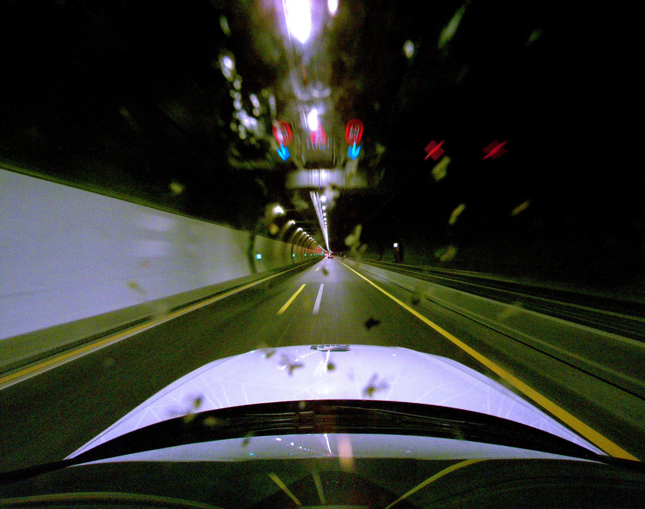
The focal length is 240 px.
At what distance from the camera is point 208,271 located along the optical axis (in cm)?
1167

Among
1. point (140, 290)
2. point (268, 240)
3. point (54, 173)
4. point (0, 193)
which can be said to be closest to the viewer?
point (0, 193)

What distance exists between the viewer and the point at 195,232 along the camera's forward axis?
421 inches

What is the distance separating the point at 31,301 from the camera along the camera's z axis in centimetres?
475

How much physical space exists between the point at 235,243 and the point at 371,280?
28.9 ft

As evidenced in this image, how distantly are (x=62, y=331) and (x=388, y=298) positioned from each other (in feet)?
26.2

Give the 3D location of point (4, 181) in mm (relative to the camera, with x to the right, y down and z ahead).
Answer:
(-5840, -1289, 4373)

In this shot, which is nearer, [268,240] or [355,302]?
[355,302]

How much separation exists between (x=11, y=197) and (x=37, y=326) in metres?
2.46

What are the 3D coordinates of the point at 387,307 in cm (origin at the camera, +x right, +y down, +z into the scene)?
(168, 150, 674)

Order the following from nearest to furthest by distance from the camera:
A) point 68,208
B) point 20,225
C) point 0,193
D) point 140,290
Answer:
point 0,193, point 20,225, point 68,208, point 140,290

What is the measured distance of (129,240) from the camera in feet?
23.8

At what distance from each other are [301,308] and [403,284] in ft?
18.1

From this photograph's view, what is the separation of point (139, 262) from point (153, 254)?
677mm

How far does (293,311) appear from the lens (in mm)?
6583

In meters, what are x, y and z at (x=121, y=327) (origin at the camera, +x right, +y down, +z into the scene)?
(-4.34, 1.56, 5.10)

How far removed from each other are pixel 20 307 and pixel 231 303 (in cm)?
417

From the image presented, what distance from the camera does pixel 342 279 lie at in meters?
14.1

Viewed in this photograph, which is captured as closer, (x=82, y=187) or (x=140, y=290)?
(x=82, y=187)

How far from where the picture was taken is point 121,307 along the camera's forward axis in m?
6.58

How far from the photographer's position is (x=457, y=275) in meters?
16.2

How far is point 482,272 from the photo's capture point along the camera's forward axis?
15970 millimetres

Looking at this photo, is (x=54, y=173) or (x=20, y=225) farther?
(x=54, y=173)
